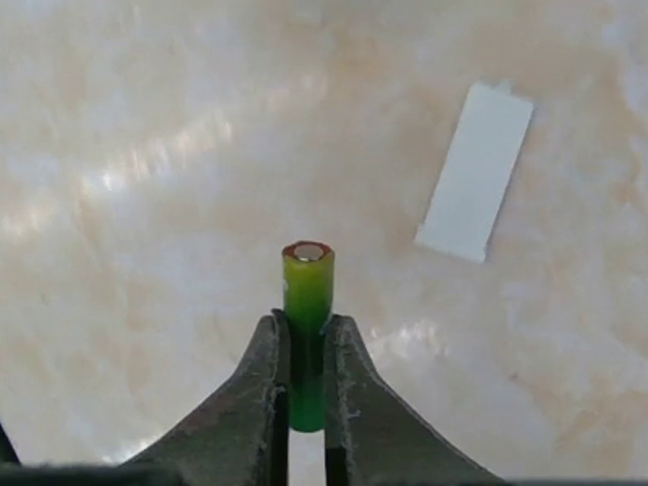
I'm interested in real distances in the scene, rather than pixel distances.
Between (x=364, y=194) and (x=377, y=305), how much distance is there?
0.041 metres

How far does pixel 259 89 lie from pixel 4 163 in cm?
9.6

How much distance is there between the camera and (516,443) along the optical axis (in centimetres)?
26.5

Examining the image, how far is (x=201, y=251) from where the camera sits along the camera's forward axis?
0.256 m

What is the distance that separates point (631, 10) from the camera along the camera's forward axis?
241 millimetres

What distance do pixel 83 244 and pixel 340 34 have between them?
120 mm

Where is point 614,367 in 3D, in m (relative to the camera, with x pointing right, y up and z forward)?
(0.109, -0.047, 0.260)

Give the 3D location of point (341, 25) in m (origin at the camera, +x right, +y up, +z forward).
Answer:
(0.006, 0.076, 0.243)

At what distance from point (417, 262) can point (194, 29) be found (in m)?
0.115

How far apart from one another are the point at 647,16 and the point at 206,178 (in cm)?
16.6

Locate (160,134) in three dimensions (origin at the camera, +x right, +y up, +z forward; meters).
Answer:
(-0.058, 0.039, 0.250)

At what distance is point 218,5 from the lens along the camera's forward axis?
9.57 inches

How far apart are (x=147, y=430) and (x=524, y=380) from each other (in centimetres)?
14.3

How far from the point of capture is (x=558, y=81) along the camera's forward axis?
0.245 metres

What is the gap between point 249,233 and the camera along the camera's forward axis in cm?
25.5

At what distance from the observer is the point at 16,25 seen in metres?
0.245

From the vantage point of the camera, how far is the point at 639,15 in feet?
0.792

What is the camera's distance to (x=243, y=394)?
0.326 ft
